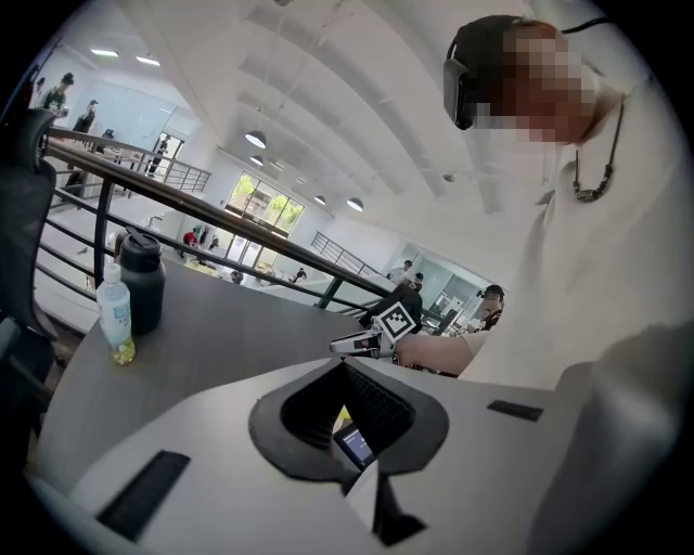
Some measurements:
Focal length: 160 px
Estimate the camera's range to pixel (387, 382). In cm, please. Pixel (387, 382) sits about 7.4 centimetres away.
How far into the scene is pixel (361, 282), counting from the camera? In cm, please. I'd estimate 127.5 centimetres.
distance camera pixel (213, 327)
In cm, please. 41.7 centimetres.
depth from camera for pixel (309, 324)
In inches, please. 30.7 inches, roughly.
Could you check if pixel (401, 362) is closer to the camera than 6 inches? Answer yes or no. no
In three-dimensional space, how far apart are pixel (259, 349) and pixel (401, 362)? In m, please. Somewhere around 0.427 metres.
